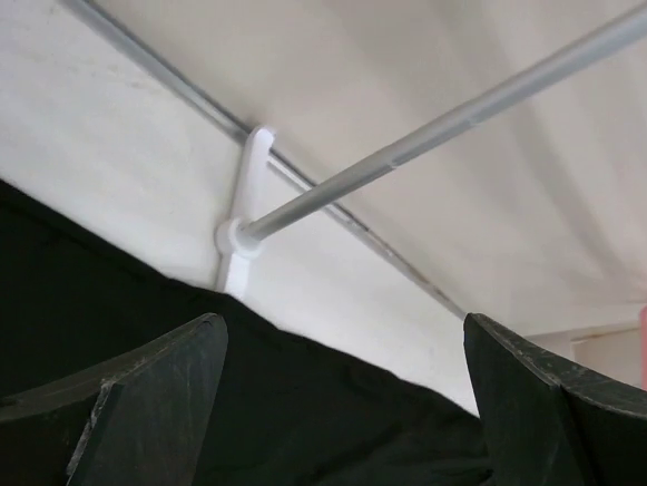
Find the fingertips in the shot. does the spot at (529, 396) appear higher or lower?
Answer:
lower
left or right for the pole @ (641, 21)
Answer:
right
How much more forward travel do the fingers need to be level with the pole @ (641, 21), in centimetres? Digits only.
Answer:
22.0
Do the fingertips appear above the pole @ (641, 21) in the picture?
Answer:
no
